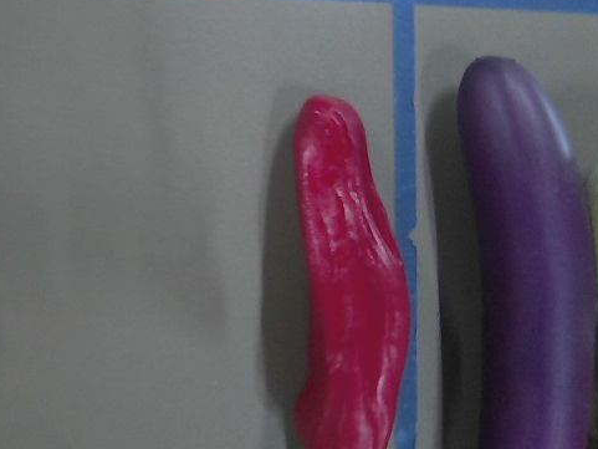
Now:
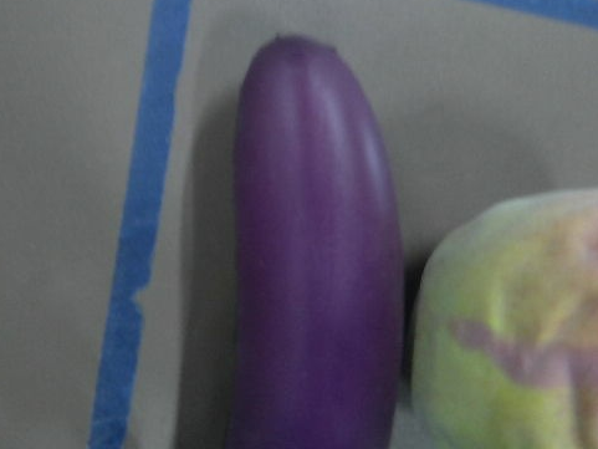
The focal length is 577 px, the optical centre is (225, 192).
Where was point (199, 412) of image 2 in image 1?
[457, 304]
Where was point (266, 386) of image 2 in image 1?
[524, 264]
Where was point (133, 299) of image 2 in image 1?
[409, 236]
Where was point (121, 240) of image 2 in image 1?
[395, 199]
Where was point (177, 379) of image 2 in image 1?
[441, 284]
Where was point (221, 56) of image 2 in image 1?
[438, 75]
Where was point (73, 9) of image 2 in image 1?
[348, 60]
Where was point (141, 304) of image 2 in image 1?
[413, 239]
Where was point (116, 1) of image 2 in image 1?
[371, 51]
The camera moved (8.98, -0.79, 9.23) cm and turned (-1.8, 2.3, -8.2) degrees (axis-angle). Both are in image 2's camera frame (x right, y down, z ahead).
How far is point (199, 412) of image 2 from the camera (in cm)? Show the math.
In image 1: (457, 304)
Lens distortion: small
With the camera's turn undone = (457, 304) rotated by (1.8, -2.3, 8.2) degrees = (413, 313)
Parallax in x = 413 - 199 = 214 px
Pixels from centre = 413 - 225 = 188 px
Depth = (focal length * move right - pixels from centre * move ahead) / parallax = (577 * 8.98 - 188 * 9.23) / 214 = (5181.46 - 1735.24) / 214 = 3446.22 / 214 = 16.1 cm
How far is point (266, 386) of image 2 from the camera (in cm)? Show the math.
In image 1: (524, 264)
Lens distortion: small
With the camera's turn undone = (524, 264) rotated by (1.8, -2.3, 8.2) degrees = (482, 284)
Parallax in x = 482 - 266 = 216 px
Pixels from centre = 482 - 225 = 257 px
Depth = (focal length * move right - pixels from centre * move ahead) / parallax = (577 * 8.98 - 257 * 9.23) / 216 = (5181.46 - 2372.11) / 216 = 2809.35 / 216 = 13.0 cm
